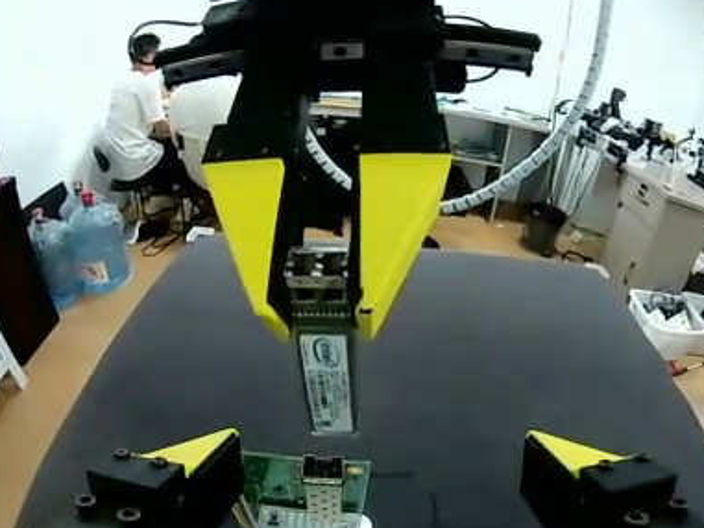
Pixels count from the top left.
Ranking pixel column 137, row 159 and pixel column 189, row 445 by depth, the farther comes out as pixel column 137, row 159.
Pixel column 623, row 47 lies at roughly 200 centimetres from the camera.
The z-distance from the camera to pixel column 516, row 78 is 238 centimetres.
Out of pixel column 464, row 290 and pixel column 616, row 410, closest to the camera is pixel column 616, row 410.
